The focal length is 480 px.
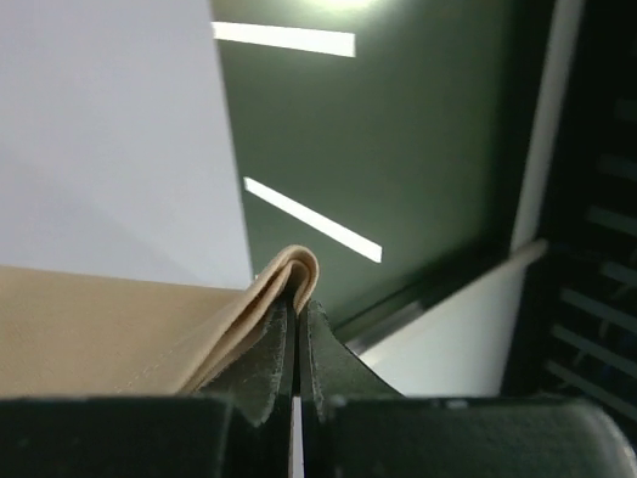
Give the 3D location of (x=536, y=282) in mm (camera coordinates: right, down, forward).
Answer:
(696, 140, 1531)

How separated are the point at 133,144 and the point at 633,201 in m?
1.26

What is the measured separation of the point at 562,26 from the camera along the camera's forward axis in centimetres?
110.9

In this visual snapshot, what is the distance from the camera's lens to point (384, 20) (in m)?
0.82

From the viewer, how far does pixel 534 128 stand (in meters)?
1.22

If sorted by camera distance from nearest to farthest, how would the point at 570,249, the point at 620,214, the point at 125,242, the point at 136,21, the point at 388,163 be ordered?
the point at 136,21 → the point at 125,242 → the point at 388,163 → the point at 620,214 → the point at 570,249

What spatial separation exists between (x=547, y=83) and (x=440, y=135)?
344 millimetres

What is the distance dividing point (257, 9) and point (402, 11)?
307mm

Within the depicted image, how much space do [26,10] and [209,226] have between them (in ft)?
1.02

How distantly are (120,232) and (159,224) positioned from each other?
0.05 metres

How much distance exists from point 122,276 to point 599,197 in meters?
1.25

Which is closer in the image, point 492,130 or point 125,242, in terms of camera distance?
point 125,242

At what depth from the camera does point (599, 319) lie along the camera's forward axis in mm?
1431

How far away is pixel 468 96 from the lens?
1058mm

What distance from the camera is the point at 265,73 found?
704 mm

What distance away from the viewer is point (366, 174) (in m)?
0.94

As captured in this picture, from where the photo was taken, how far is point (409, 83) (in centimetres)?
91.9

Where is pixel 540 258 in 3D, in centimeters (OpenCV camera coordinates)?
(68.4, 6.0, 148.2)

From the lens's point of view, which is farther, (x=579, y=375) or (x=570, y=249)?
(x=579, y=375)

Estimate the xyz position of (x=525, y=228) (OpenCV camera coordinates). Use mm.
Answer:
(597, -32, 1386)

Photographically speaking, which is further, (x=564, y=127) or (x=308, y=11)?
(x=564, y=127)

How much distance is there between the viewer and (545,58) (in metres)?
1.15

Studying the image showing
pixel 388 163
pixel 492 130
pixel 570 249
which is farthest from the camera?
pixel 570 249
